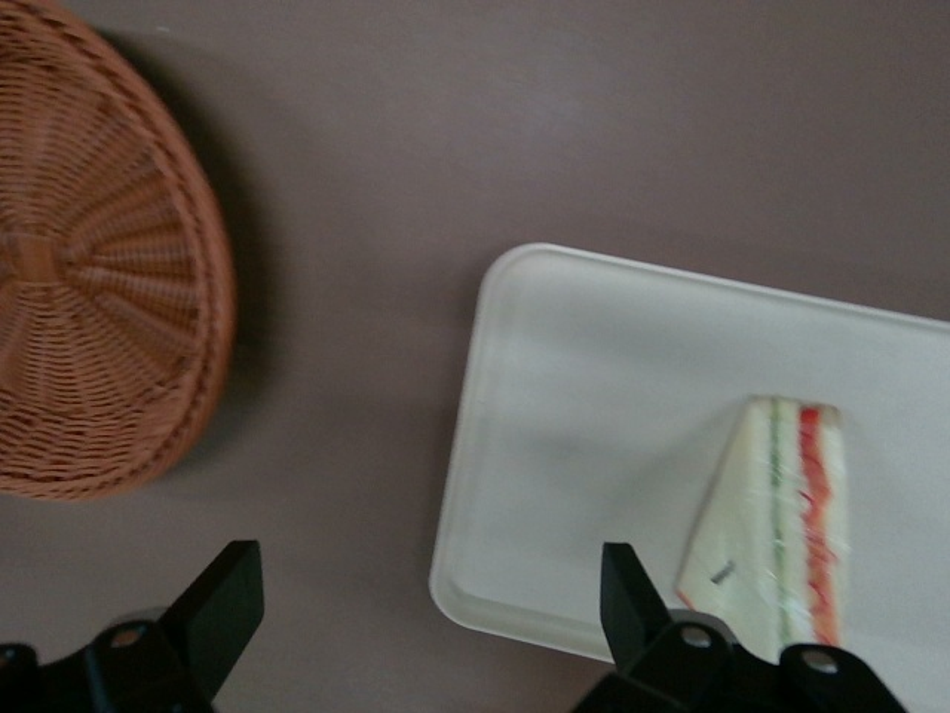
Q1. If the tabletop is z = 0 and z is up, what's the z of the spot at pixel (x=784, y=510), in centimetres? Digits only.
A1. 4.7

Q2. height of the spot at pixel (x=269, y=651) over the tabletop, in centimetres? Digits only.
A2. 0.0

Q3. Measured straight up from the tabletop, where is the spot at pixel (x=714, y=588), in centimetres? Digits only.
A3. 3.1

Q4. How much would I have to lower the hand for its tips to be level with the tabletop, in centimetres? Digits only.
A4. 19.4

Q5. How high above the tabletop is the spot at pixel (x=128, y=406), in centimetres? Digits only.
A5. 1.5

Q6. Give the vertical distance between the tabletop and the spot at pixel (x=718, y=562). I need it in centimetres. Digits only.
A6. 2.8

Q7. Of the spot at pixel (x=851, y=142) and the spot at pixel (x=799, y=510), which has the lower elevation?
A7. spot at pixel (x=851, y=142)

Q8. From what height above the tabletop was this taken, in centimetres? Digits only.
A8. 33.2

